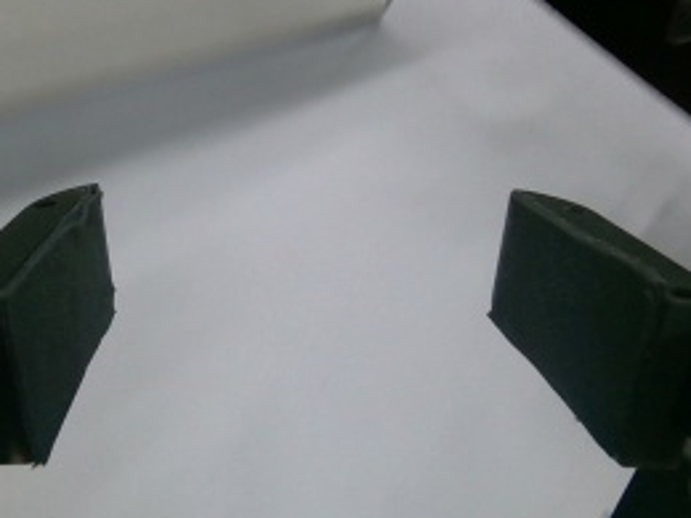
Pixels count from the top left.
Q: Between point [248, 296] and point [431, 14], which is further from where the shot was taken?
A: Point [431, 14].
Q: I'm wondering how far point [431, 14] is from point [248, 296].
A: ~32.5 centimetres.
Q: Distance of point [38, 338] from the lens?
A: ~7.5 centimetres.
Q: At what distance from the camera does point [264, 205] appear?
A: ~28.0 centimetres.
